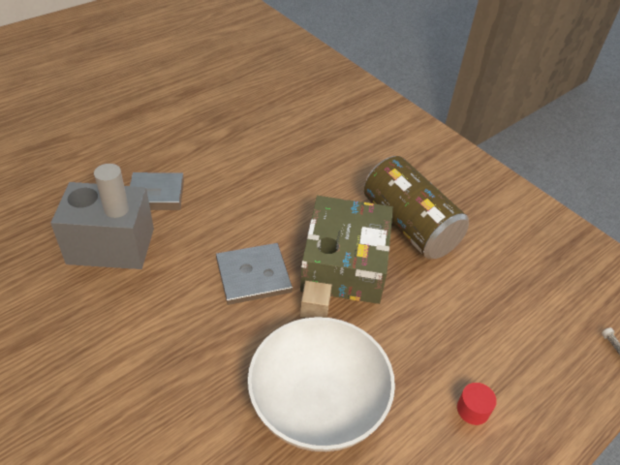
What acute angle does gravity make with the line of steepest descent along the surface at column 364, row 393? about 52 deg
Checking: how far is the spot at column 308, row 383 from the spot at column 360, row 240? about 16.0 cm
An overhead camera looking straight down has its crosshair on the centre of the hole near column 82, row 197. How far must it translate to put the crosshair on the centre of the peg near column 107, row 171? about 4.1 cm
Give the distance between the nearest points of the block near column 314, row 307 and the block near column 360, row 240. about 0.5 cm
